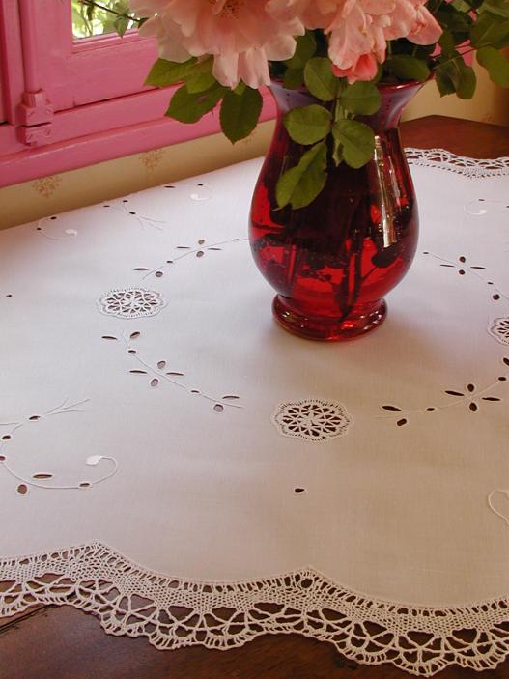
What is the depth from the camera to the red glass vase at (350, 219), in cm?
102.6
